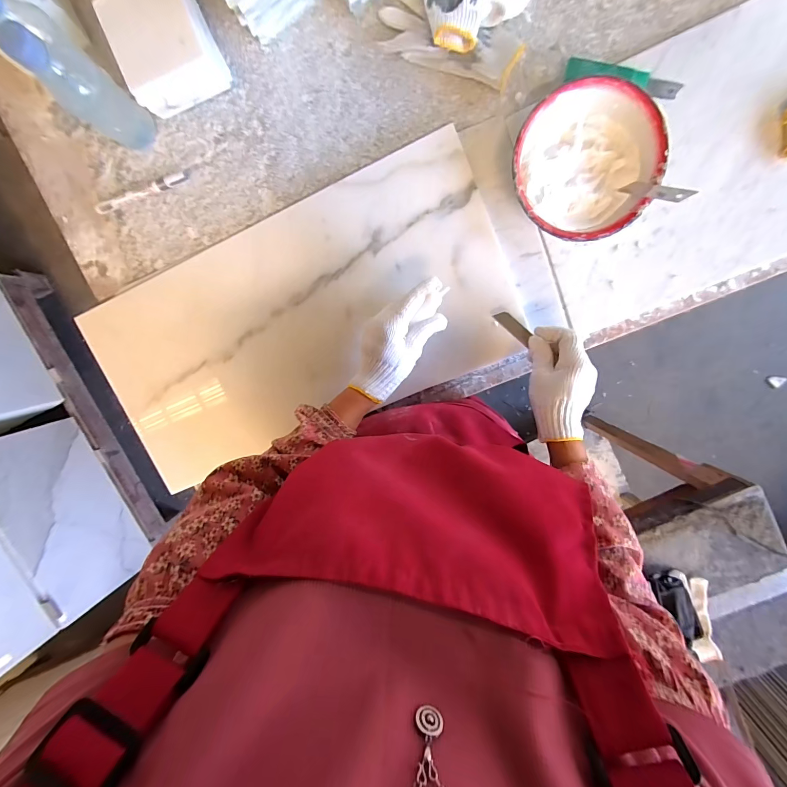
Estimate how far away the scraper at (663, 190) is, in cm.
39.4
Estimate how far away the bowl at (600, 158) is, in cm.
42.1
